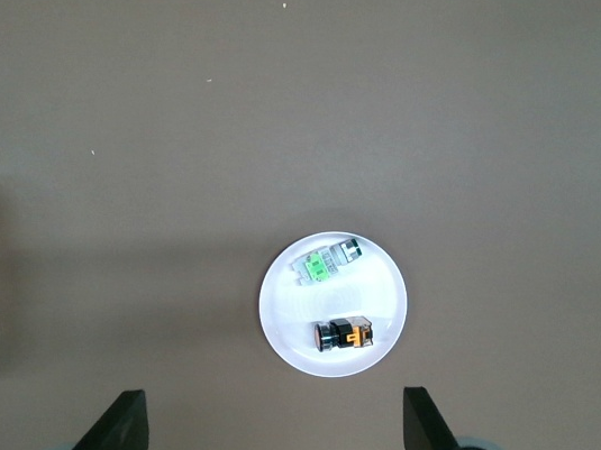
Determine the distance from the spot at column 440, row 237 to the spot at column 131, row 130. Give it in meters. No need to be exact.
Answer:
0.41 metres
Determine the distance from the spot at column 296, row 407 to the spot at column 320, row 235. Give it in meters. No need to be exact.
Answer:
0.23 metres
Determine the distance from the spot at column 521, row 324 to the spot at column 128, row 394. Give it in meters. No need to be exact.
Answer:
0.55 metres
